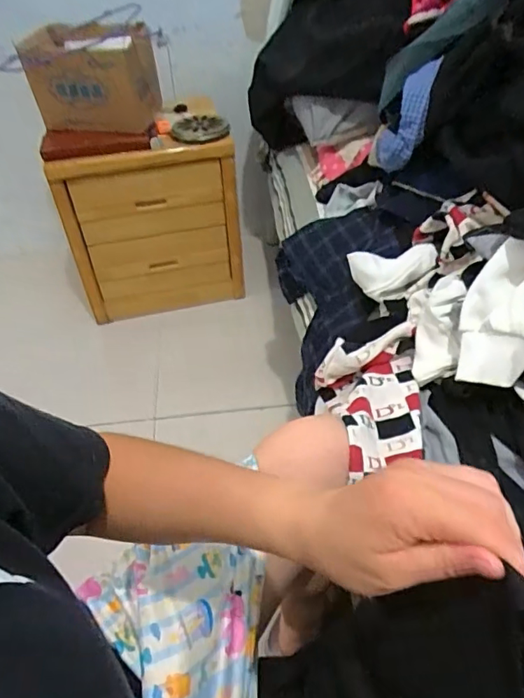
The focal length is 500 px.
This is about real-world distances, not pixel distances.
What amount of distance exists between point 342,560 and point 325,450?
29.3 cm

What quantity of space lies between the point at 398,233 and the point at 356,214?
0.455 feet

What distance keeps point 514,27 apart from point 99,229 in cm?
102.9

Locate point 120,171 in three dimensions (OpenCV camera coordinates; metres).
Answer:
(-0.338, -0.425, 1.204)

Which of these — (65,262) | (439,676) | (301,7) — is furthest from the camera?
(65,262)

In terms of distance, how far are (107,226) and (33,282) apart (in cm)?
65.2

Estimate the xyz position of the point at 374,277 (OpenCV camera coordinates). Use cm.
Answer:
(16.4, -10.6, 73.9)

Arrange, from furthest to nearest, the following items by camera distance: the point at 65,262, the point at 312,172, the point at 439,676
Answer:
the point at 65,262
the point at 312,172
the point at 439,676

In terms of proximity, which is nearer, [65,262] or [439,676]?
[439,676]

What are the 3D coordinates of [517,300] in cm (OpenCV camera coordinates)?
(29.0, -5.5, 57.1)

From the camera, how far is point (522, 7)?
0.523 metres

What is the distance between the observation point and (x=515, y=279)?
0.581 metres

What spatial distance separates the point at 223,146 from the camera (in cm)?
121.0

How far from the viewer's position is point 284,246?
969mm

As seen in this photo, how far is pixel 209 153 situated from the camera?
1.204m

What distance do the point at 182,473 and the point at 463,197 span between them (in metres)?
0.574

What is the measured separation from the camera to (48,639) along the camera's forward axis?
262 mm

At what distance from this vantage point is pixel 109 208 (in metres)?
1.267

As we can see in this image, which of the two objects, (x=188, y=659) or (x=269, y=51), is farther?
(x=269, y=51)

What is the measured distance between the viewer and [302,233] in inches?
37.80

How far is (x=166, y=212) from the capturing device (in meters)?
1.301

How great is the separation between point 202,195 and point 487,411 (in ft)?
3.049

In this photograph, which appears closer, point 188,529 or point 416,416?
point 188,529
